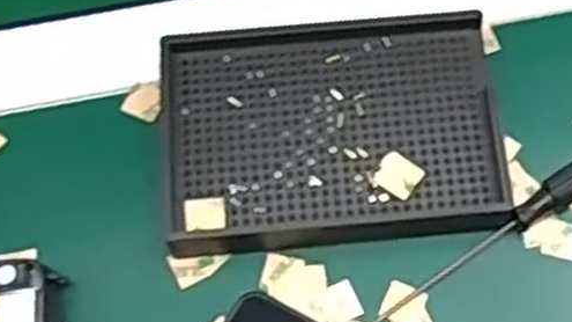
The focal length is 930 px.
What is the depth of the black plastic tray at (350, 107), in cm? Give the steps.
Endpoints: (165, 155), (500, 127)
Actual span ~ 14.0 cm
Span in pixels = sqrt((500 - 165)**2 + (155 - 127)**2) = 336 px
Depth = focal length * actual span / span in pixels = 930 * 14.0 / 336 = 38.8 cm
